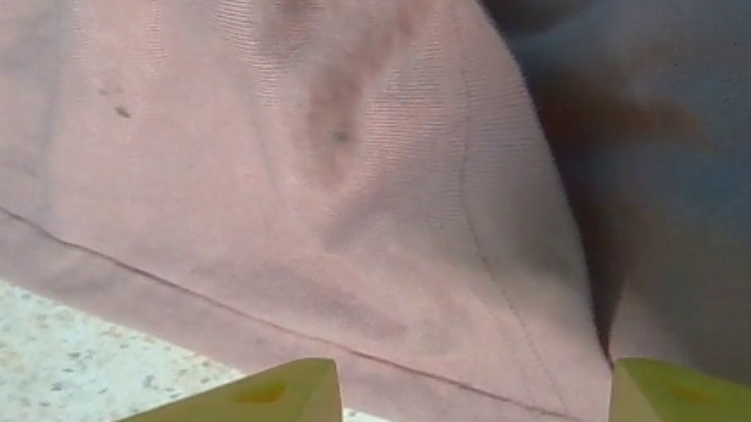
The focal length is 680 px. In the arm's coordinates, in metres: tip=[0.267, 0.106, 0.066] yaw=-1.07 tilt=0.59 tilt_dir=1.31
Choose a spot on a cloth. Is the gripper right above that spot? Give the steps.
Cloth: pixel (459, 54)
Going straight down, the gripper lands at: (564, 310)
Gap right in the picture ≈ -0.017 m
Gap up in the picture ≈ 0.047 m
Picture right, in the arm's axes = (cos(yaw), sin(yaw)) = (cos(-1.07), sin(-1.07)) = (0.480, -0.877)
Picture up, in the arm's axes = (-sin(yaw), cos(yaw)) = (0.877, 0.480)
Move = gap right × picture right + gap up × picture up = -0.017 × (0.480, -0.877) + 0.047 × (0.877, 0.480) = (0.033, 0.037) m
Goal = tip + move = (0.267, 0.106) + (0.033, 0.037) = (0.300, 0.143) m
Length of the move = √(0.033² + 0.037²) = 0.050 m
Lined up (within 0.02 m)? 0.050 ≥ 0.02, so no
